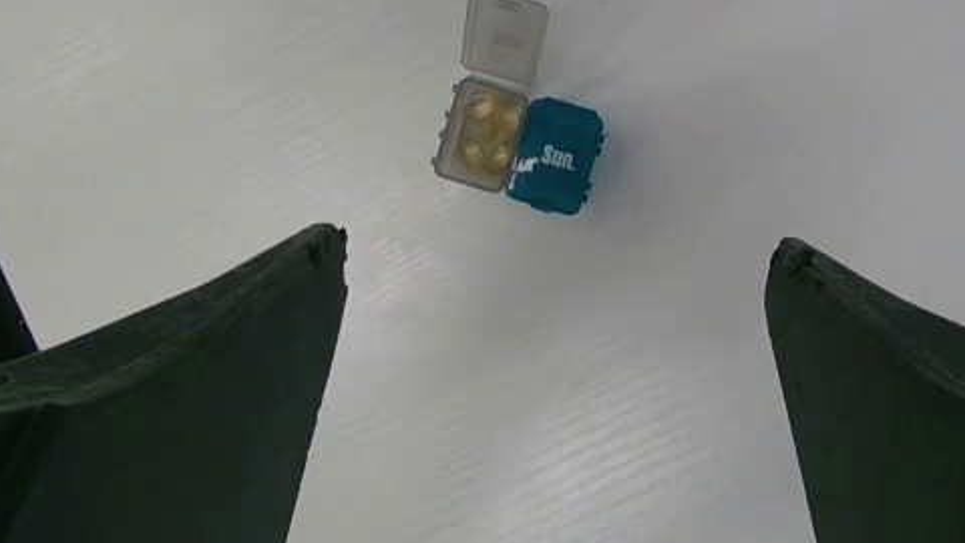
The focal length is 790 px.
What would a ruler say the teal-blue plastic cube is, lengthwise?
4.0cm.
Width across the teal-blue plastic cube, please.
2.8cm.
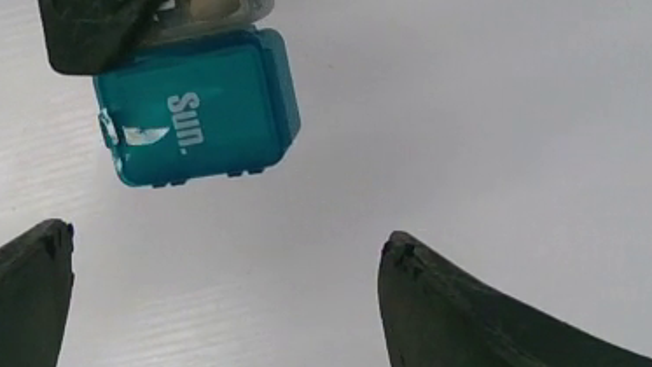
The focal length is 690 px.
What would a ruler say the teal box is, lengthwise?
4.1cm.
Width across the teal box, please.
2.8cm.
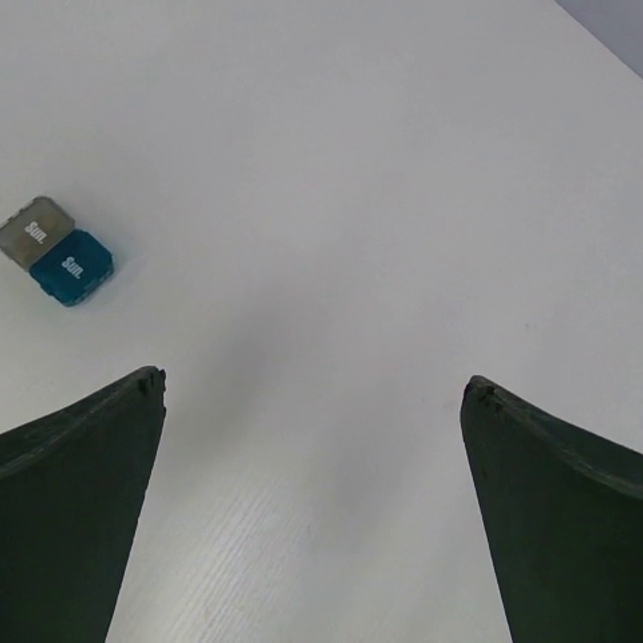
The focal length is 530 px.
Width across the grey box @ (42, 224), please.
3.8cm.
